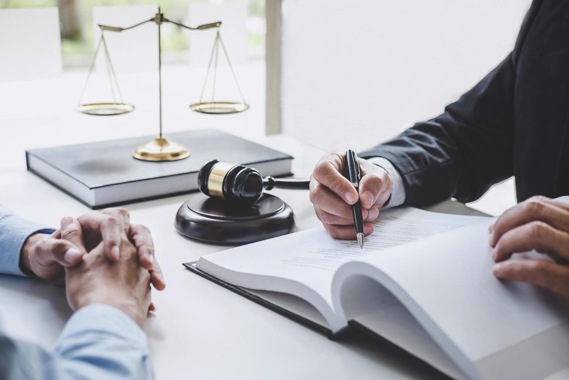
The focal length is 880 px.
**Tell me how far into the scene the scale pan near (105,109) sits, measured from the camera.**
Approximately 57.1 inches.

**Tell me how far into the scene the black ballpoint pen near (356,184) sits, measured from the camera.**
Approximately 42.5 inches.

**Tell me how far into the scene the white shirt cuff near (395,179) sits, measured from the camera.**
Approximately 45.7 inches.

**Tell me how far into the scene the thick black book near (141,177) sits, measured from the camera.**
Approximately 48.5 inches.

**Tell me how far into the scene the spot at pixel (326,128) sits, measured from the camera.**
Approximately 77.8 inches.

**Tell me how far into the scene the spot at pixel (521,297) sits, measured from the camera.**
Approximately 33.2 inches.

